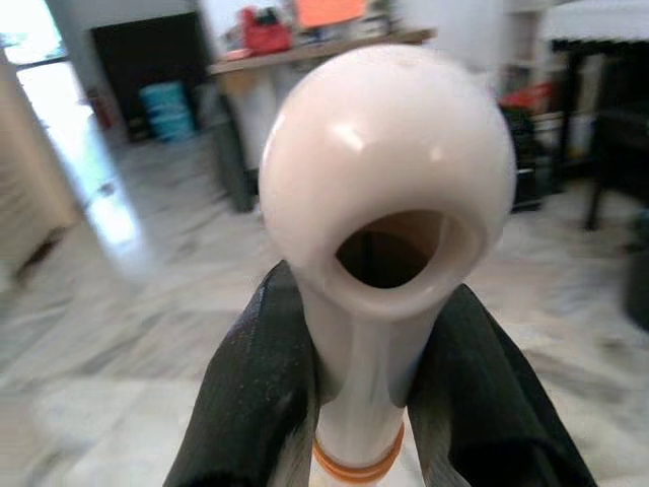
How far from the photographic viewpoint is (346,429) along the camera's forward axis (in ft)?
0.286

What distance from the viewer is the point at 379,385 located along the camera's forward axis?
7.0cm

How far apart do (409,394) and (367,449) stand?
25mm

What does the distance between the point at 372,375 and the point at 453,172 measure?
3.5cm

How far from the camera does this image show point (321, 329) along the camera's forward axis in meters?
0.062

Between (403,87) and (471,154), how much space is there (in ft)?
0.044

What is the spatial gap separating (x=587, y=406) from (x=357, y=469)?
103.2 centimetres

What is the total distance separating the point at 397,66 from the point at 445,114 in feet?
0.033

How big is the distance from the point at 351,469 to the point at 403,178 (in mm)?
77

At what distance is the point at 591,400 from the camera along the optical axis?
0.919m

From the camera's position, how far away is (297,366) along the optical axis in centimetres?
6.3

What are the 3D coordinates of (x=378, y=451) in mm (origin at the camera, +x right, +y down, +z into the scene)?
(12, 49, 97)

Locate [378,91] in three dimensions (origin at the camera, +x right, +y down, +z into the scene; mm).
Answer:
(7, -21, 58)

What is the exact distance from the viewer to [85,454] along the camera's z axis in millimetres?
941

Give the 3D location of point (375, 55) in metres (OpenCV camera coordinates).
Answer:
(0.007, -0.028, 0.062)

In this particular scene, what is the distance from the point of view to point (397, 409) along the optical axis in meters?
0.083

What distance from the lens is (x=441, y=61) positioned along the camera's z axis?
63 mm

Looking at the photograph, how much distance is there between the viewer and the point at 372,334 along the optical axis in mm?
60
